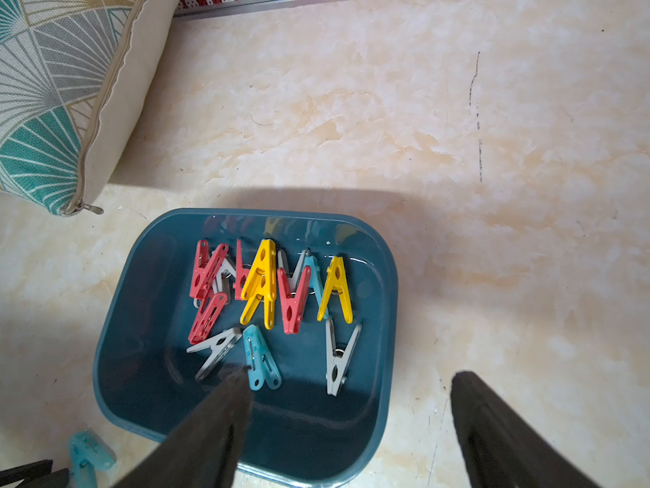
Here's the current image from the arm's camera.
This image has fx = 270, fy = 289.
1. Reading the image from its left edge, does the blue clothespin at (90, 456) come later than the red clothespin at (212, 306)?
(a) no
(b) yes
(a) no
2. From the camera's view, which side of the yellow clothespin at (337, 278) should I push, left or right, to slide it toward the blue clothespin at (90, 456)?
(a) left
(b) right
(b) right
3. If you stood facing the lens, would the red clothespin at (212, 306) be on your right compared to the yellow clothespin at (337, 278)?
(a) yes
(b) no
(a) yes
